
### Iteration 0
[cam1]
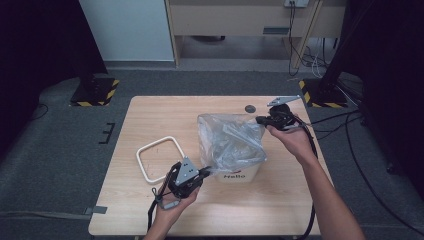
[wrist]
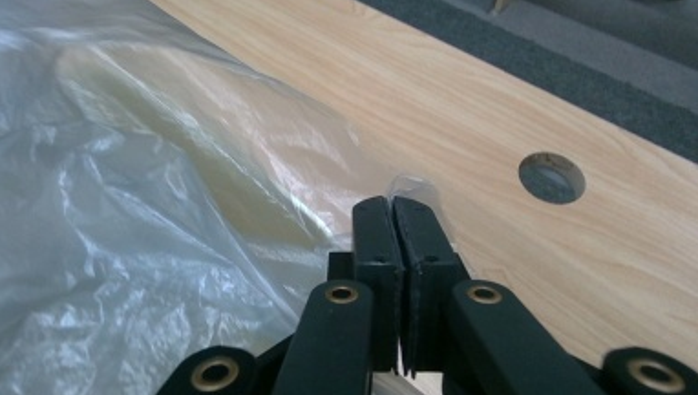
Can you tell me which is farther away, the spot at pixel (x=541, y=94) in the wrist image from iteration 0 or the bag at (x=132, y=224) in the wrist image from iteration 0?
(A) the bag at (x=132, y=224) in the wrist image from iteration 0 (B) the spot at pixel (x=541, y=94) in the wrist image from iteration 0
(B) the spot at pixel (x=541, y=94) in the wrist image from iteration 0


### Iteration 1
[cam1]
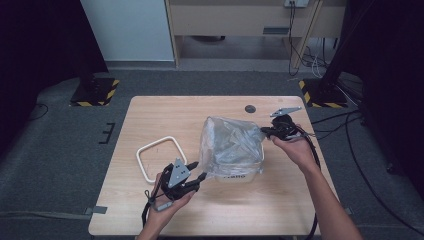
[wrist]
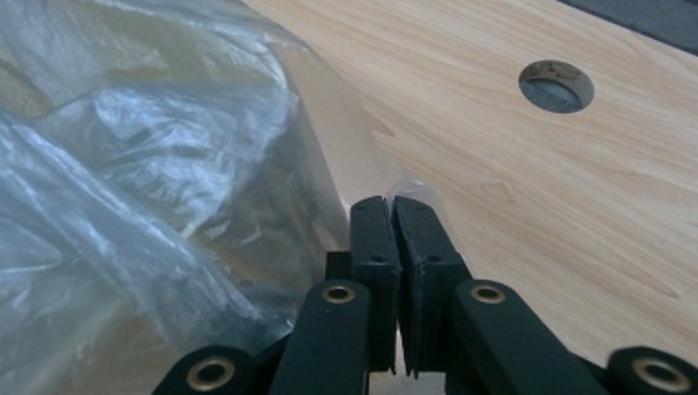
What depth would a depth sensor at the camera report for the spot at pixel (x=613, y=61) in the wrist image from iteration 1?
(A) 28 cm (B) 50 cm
(A) 28 cm

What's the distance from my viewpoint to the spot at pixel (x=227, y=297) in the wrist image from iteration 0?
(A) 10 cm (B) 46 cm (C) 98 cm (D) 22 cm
(D) 22 cm

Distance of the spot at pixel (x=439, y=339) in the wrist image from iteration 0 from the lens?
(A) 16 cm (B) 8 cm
(B) 8 cm

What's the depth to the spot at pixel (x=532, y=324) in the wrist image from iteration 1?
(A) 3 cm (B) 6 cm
(B) 6 cm

